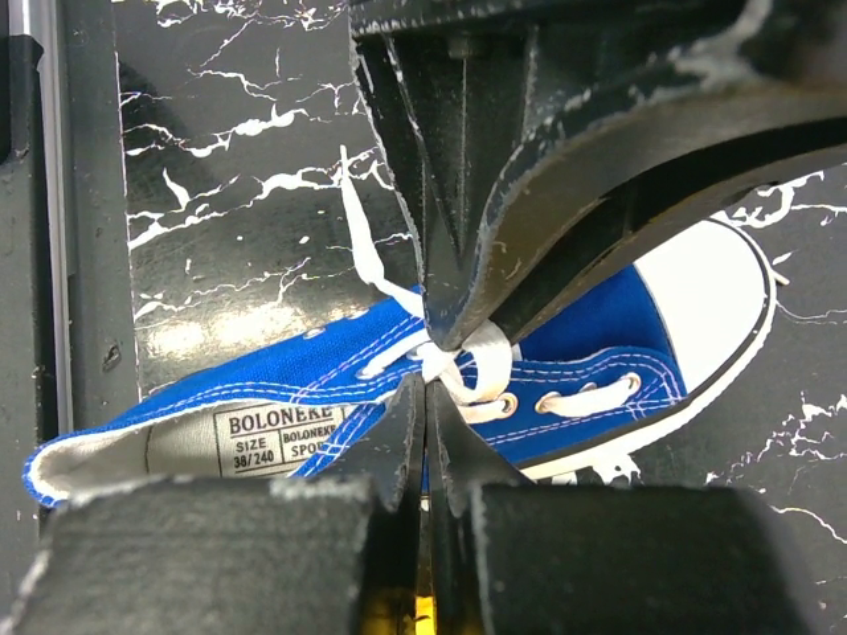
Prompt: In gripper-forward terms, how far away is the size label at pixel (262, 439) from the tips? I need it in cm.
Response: roughly 1.4 cm

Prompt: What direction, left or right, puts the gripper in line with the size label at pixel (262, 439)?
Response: left

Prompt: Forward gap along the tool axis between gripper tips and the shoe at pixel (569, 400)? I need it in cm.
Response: roughly 0.8 cm

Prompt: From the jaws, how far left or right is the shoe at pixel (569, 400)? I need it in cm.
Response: 4.8 cm to the right

